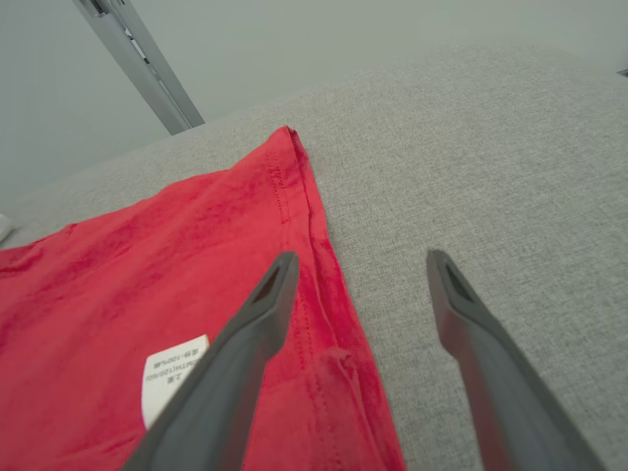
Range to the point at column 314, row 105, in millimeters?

297 millimeters

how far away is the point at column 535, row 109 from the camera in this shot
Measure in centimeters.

19.9 centimeters

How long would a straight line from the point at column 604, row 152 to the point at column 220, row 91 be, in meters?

0.630 meters

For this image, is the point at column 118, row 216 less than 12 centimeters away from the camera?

no

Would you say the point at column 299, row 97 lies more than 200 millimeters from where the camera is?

yes

